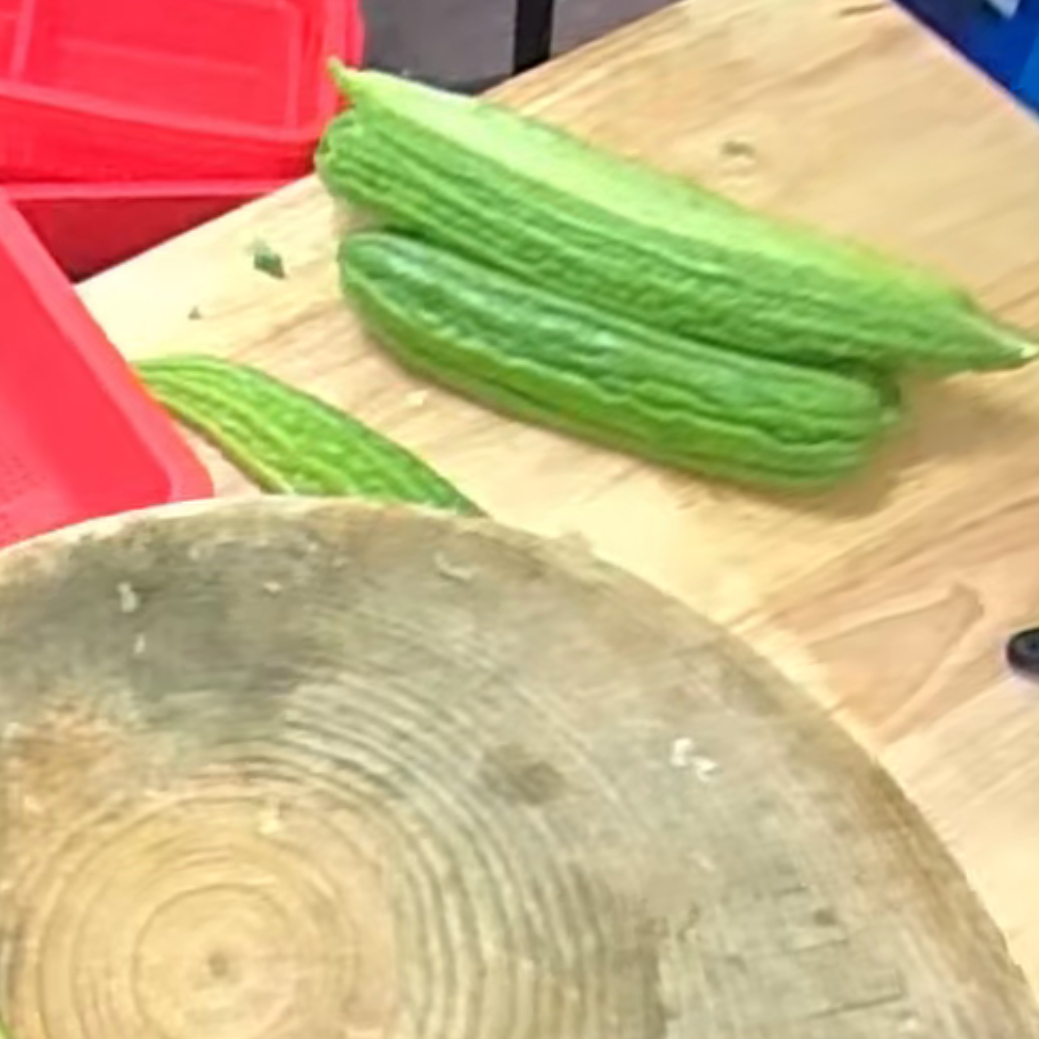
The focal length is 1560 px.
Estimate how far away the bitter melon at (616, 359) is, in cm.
65.9
